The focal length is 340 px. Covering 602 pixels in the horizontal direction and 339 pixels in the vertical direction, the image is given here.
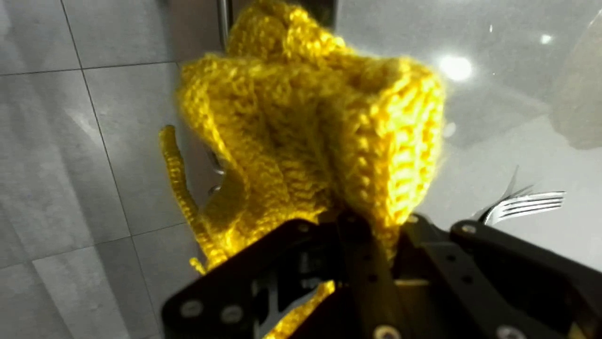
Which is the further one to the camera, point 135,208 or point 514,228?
point 135,208

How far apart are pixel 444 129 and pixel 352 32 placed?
3.56 inches

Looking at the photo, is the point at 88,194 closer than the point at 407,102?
No

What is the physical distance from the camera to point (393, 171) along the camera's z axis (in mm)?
113

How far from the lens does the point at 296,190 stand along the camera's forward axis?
0.139 m

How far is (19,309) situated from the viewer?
47.05 inches

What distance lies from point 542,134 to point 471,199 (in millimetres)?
68

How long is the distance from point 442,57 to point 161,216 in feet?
4.012

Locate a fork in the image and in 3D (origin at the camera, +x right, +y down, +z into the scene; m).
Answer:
(499,214), at (0.162, 0.037, 0.283)

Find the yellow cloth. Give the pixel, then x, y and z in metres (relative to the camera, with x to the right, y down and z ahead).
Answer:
(301, 131), at (0.000, -0.014, 0.126)

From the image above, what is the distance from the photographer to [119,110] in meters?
0.986

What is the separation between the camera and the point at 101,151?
1027mm

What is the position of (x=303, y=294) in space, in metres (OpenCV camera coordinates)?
(0.001, 0.044, 0.121)

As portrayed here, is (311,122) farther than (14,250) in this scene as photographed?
No

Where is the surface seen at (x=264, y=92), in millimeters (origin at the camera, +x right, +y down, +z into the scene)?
(-13, -28, 122)

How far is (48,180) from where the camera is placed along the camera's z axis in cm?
101.0

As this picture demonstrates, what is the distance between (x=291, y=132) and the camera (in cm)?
12.7

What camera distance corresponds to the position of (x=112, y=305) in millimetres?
1343

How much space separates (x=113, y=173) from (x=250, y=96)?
1.111m
